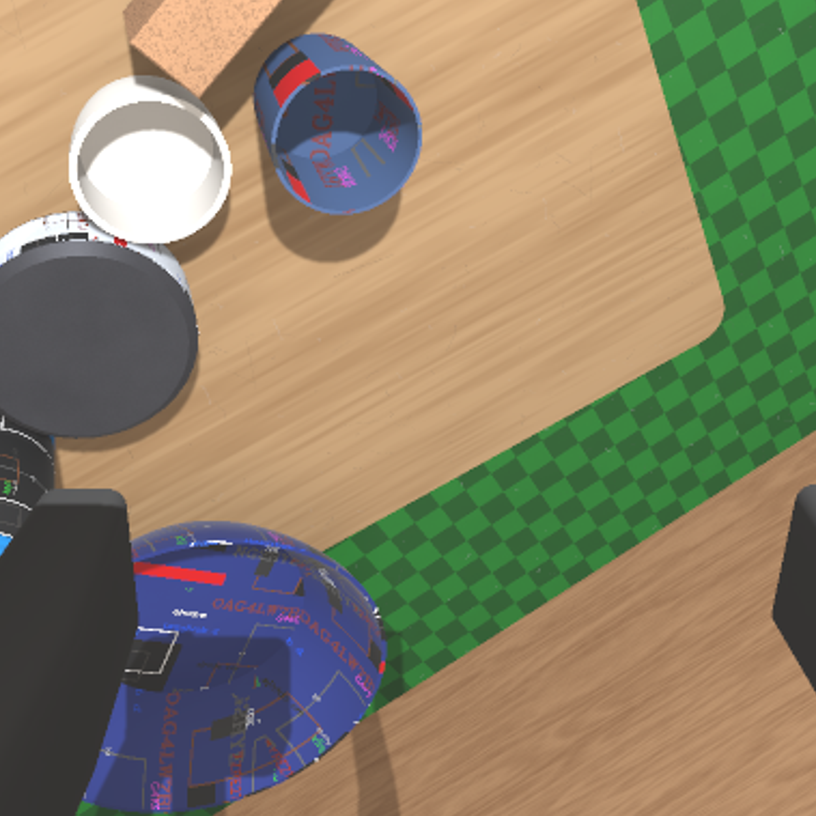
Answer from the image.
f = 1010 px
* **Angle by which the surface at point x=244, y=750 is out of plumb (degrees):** 30°
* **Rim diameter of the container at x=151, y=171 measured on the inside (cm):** 5cm
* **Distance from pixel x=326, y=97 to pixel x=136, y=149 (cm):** 7cm
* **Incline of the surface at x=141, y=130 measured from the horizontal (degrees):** 0°
